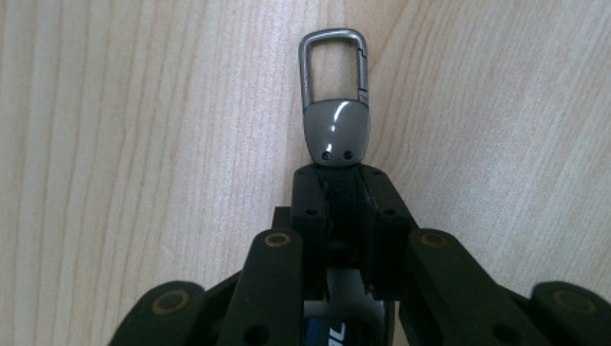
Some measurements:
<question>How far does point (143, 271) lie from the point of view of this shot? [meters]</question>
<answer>0.121 metres</answer>
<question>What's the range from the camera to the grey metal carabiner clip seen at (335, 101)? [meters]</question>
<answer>0.083 metres</answer>
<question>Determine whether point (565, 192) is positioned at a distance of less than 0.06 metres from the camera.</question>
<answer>nope</answer>
